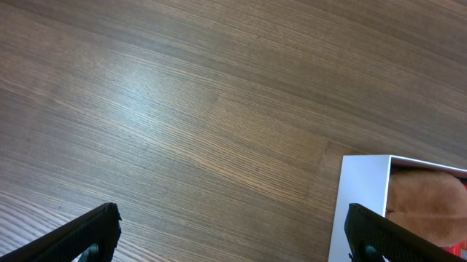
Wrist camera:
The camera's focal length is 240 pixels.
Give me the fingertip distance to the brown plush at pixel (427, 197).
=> approximately 0.258 m
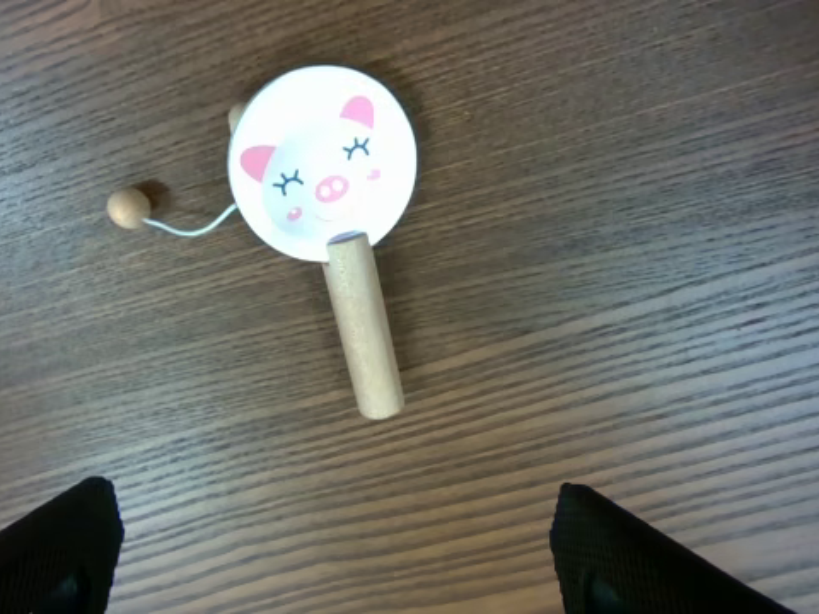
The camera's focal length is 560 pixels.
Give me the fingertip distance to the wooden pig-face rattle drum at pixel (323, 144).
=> approximately 0.090 m
